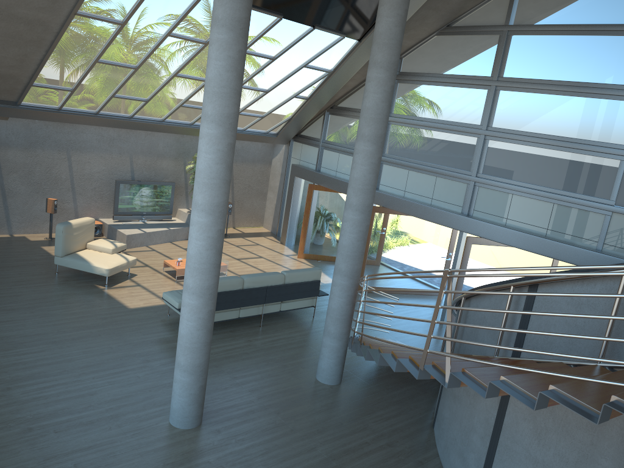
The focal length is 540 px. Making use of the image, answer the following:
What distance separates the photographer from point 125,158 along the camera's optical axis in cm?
1361

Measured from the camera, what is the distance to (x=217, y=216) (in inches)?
224

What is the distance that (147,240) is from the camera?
1309cm

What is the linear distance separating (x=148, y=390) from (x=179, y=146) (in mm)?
8884

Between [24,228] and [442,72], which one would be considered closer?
[442,72]

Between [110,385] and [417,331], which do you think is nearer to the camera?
[110,385]

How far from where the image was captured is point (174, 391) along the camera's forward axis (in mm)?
6160

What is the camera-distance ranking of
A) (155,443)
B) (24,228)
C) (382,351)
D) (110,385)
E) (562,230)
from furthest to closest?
1. (24,228)
2. (562,230)
3. (110,385)
4. (155,443)
5. (382,351)

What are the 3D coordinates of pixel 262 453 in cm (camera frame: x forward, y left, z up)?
(599, 54, -243)

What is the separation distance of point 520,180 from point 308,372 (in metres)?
5.11

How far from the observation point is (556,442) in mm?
4471

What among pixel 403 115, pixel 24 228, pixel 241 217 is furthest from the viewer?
pixel 241 217

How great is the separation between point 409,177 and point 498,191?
2129 mm

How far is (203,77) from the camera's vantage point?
1096 cm

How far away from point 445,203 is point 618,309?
7.00m

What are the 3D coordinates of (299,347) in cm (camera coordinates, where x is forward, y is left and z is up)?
(881, 20, -185)

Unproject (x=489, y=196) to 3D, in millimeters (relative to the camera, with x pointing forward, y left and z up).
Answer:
(10105, -3310, 701)

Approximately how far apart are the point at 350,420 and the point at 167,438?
229 cm

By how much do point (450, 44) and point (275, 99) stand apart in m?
4.13

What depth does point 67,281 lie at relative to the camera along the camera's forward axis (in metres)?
10.1

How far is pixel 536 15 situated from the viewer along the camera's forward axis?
933 cm

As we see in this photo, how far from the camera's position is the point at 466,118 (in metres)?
10.4
